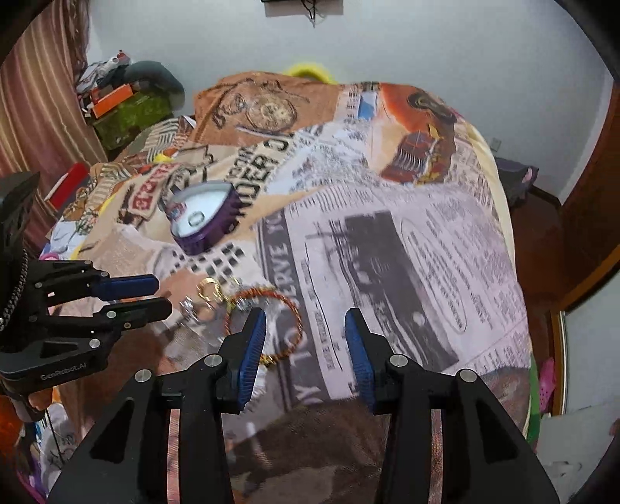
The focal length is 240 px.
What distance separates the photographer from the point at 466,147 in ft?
1.26

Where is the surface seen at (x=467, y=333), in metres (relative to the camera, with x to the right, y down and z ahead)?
(0.142, 0.066, 0.162)

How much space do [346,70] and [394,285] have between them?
4.306 ft

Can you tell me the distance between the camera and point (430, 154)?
0.39m

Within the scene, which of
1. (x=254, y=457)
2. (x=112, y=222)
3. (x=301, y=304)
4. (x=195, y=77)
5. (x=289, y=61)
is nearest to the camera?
(x=254, y=457)

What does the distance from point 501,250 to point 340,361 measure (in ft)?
0.78

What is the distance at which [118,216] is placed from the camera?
1.036ft

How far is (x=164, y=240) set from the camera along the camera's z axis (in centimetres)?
28.4

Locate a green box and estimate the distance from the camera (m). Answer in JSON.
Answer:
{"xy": [132, 113], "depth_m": 1.014}

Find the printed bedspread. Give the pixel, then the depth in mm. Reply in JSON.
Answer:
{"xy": [407, 233], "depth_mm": 233}

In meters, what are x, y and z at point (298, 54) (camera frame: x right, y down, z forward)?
(-0.022, -1.106, 0.962)

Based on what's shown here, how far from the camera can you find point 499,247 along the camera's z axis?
21.7 cm

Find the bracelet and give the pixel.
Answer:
[267, 322]

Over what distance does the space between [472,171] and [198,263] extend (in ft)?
1.50

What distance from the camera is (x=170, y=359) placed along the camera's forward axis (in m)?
0.14

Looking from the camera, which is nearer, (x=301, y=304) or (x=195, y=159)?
(x=301, y=304)

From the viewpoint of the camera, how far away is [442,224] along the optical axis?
0.24 metres

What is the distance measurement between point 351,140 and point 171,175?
31.3 cm

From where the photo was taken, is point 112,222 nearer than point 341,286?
No

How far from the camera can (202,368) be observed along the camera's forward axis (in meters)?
0.07
